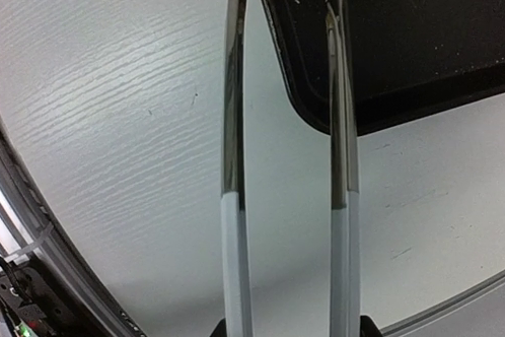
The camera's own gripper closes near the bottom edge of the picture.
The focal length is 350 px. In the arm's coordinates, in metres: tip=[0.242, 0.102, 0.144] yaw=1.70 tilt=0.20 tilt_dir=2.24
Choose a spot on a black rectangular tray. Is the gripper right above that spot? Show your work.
Black rectangular tray: at (473, 6)
Spot straight below the gripper: (257, 158)
Offset right in the picture ≈ 0.156 m
Offset up in the picture ≈ 0.106 m
Picture right, in the arm's axes = (cos(yaw), sin(yaw)) = (cos(1.70), sin(1.70)) = (-0.129, 0.992)
Picture up, in the arm's axes = (-sin(yaw), cos(yaw)) = (-0.992, -0.129)
Move = offset right × picture right + offset up × picture up = 0.156 × (-0.129, 0.992) + 0.106 × (-0.992, -0.129) = (-0.125, 0.141) m
Target = tip + move = (0.242, 0.102) + (-0.125, 0.141) = (0.117, 0.243) m
Length of the move = √((-0.125)² + 0.141²) = 0.188 m
Lined up (within 0.02 m)? 0.188 ≥ 0.02, so no
